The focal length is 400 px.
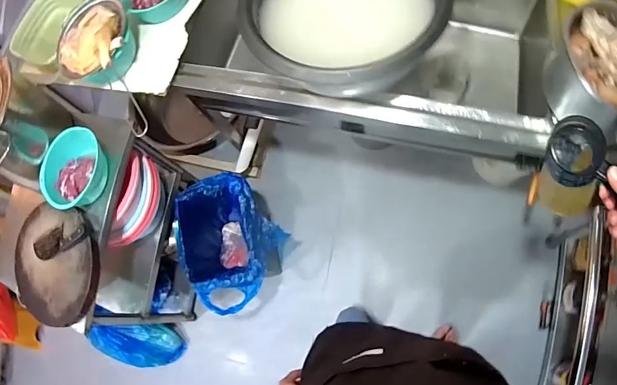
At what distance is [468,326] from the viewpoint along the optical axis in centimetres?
142.4

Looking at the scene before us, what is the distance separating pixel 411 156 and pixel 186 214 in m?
0.887

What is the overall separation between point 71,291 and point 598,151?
45.70 inches

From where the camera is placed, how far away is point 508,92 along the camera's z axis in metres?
1.101

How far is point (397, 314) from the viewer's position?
1.490 metres

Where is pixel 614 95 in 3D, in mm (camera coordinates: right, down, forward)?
(638, -188, 642)

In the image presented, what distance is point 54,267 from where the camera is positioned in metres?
0.954

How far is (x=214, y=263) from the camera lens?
4.789 ft

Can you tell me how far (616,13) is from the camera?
0.642 m

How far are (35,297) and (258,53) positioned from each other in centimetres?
97.6

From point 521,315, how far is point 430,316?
0.370 meters

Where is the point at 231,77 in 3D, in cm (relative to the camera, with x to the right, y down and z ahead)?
(-19.3, -27.5, 94.3)

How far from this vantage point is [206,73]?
0.970 meters

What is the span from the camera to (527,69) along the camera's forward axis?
1.064 meters

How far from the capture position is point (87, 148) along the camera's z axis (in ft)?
3.456

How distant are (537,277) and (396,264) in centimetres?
59.5

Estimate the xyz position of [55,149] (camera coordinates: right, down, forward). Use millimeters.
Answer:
(-733, -96, 981)

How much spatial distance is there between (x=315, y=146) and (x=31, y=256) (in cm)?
113.8
